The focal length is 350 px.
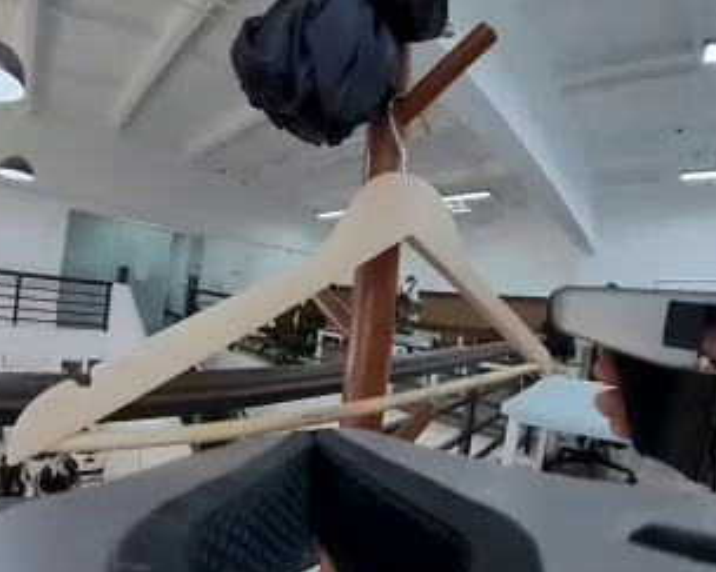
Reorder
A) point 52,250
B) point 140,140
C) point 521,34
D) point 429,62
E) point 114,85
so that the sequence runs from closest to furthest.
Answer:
point 429,62, point 521,34, point 114,85, point 52,250, point 140,140

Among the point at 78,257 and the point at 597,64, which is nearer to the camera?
the point at 597,64

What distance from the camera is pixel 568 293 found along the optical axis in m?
0.16

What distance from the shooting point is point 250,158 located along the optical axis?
216.35 inches

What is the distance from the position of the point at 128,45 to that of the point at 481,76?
3722mm

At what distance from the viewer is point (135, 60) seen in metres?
3.13

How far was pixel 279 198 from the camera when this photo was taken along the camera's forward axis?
250.73 inches

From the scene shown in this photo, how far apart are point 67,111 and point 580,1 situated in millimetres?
6368

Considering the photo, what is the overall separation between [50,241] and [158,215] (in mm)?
1759

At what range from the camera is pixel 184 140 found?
5100 millimetres

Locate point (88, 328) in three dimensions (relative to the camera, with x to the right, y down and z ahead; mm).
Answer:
(-4097, 726, 4527)

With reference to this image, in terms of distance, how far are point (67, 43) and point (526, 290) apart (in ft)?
23.95

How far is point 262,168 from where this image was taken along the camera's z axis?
5787mm

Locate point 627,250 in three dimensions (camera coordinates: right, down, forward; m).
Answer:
(4.244, -0.484, 5.012)

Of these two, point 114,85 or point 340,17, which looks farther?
point 114,85

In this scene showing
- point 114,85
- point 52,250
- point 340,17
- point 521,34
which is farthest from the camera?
point 52,250

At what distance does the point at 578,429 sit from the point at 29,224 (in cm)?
626.8

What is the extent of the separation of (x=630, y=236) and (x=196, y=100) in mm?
6702

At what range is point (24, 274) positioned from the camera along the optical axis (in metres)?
3.74

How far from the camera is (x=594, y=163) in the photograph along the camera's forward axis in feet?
15.24

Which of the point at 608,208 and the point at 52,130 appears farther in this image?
the point at 608,208

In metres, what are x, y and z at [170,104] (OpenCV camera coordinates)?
(-2.530, -2.504, 4.088)

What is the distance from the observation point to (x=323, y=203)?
20.708 feet
